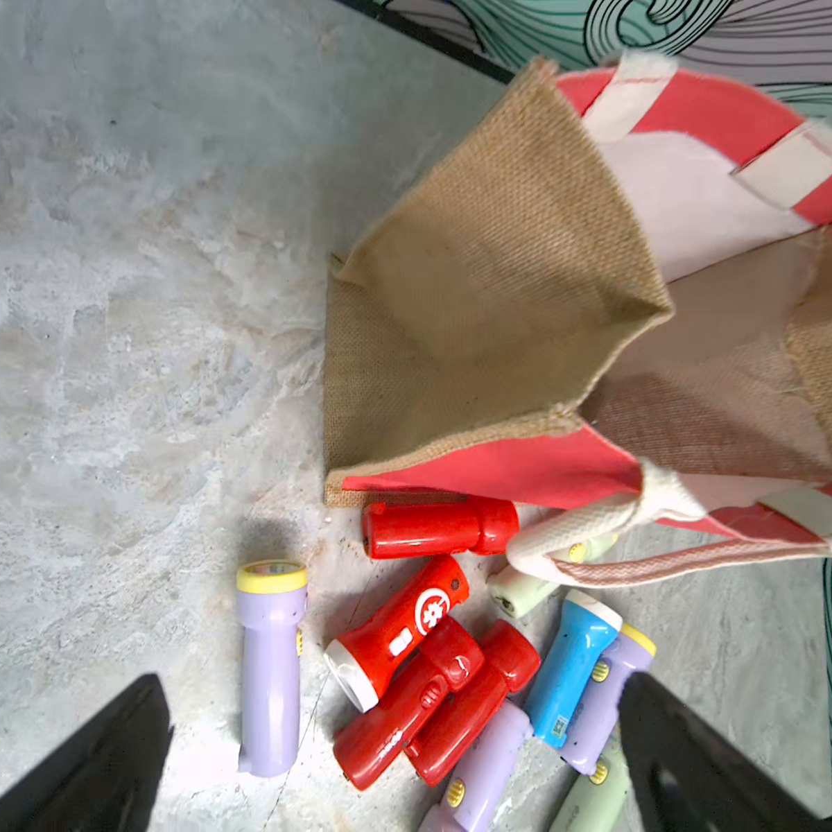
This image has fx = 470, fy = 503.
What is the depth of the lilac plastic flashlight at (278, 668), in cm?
29.4
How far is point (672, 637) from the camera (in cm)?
48.3
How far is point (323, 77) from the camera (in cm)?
38.3
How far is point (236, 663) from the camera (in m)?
0.32
